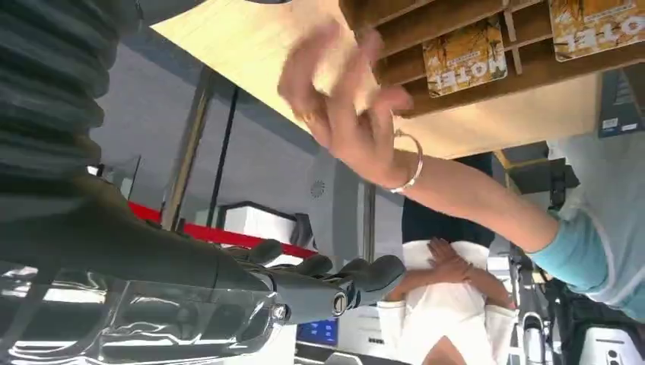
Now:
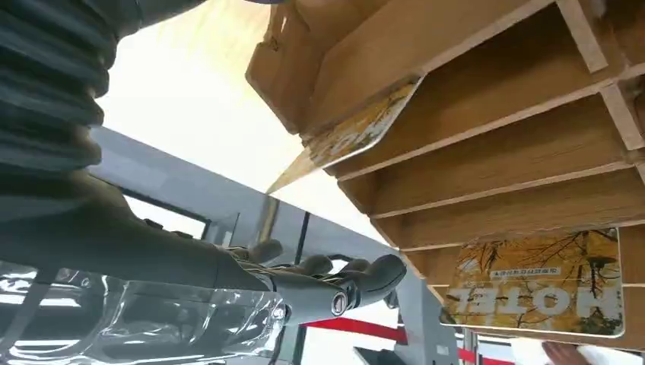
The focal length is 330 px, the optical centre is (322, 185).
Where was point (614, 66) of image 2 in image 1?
out of view
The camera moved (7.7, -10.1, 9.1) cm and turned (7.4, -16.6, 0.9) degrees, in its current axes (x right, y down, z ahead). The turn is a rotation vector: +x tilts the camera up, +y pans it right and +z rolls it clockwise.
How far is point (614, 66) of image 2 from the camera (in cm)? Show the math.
In image 1: out of view, so can't triangulate
Estimated depth ~ 7.8 cm
